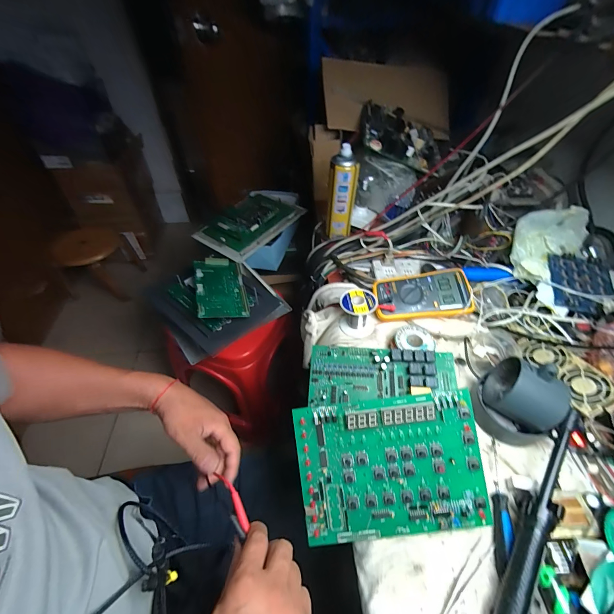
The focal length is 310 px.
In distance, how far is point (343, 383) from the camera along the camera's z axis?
18.88 inches

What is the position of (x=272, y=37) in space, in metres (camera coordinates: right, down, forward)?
(-0.106, -0.843, 0.972)

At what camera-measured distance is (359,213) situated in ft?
2.648

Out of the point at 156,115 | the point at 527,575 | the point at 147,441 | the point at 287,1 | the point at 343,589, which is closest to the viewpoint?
the point at 527,575

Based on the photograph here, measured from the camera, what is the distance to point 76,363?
1.267ft

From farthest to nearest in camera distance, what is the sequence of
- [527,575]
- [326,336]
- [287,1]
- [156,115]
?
[156,115] → [287,1] → [326,336] → [527,575]

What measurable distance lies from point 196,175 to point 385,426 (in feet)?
5.832

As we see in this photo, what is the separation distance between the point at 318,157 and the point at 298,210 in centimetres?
19.1

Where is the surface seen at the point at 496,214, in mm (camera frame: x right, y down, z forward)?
(408, -197, 656)

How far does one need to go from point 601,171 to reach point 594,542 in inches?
25.73

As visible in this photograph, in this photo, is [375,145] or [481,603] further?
[375,145]

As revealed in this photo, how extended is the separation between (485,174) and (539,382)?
468 millimetres

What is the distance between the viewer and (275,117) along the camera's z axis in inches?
53.56

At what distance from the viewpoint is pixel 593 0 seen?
45.1 cm

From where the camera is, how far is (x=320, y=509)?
0.369m

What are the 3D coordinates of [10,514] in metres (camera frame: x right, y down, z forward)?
(-0.214, 0.150, 0.222)

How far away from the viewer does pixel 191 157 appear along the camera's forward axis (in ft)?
5.395

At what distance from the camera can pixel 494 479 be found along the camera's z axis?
1.354 ft

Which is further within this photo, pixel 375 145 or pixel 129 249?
pixel 129 249

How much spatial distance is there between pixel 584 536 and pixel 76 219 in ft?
5.942

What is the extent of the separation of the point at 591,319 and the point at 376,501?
47.4 centimetres

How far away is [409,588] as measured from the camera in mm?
334

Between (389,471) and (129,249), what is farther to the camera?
(129,249)
